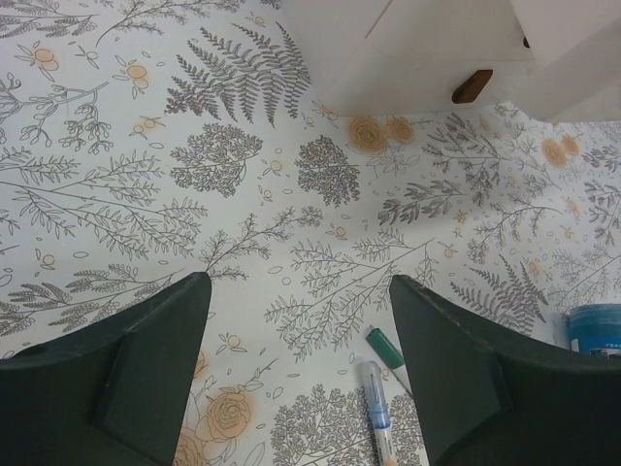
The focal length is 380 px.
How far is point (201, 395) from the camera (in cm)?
23.0
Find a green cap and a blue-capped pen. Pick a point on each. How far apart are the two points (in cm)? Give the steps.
Green cap: at (380, 344), depth: about 27.9 cm
Blue-capped pen: at (370, 369), depth: about 26.4 cm
Difference in the image plane: about 1.7 cm
Depth difference = 27.9 - 26.4 = 1.5 cm
Distance = sqrt(difference in the image plane^2 + depth difference^2) = sqrt(1.7^2 + 1.5^2) = 2.3 cm
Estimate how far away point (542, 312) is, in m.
0.362
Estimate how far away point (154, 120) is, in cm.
27.1
